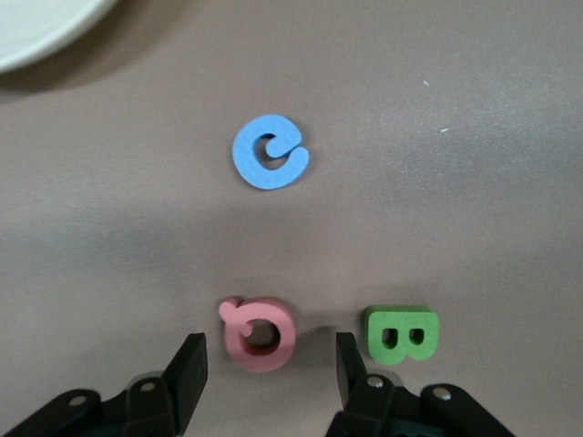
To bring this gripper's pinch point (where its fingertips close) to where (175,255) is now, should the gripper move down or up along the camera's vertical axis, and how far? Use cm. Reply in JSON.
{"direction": "up", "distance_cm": 4.3}

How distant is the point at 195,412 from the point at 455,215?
156mm

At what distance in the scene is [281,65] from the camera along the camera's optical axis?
157 mm

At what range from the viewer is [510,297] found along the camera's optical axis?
161 mm

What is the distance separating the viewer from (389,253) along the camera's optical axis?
16.2cm

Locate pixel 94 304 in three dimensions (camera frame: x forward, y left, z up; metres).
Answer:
(0.169, 0.096, -0.041)

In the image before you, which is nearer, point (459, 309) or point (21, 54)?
point (21, 54)

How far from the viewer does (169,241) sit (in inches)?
6.50

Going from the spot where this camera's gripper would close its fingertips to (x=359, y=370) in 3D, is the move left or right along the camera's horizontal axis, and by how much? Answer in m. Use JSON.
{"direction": "right", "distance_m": 0.034}

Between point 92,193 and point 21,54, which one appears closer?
point 21,54

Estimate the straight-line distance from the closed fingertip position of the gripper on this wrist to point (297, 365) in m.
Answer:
0.016

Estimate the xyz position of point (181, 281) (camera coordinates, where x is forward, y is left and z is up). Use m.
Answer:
(0.167, 0.053, -0.029)

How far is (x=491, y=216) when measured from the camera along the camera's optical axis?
15.8cm

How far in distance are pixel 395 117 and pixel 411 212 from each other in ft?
0.141

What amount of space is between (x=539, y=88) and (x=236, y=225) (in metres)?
0.148

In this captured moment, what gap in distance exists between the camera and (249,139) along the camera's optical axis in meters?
0.152

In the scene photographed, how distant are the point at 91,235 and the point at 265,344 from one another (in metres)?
0.098

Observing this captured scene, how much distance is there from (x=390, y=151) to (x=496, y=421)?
0.351 ft

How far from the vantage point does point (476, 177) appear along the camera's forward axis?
15.7 cm

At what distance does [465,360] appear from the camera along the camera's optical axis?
0.164 metres

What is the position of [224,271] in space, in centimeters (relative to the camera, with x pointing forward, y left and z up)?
(16.5, 3.2, -2.4)

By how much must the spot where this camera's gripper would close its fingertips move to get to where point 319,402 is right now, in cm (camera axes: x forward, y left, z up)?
(0.5, -2.3, -2.8)

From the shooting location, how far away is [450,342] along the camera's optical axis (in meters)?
0.164

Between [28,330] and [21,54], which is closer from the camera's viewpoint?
[21,54]

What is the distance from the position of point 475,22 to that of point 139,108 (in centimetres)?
15.4
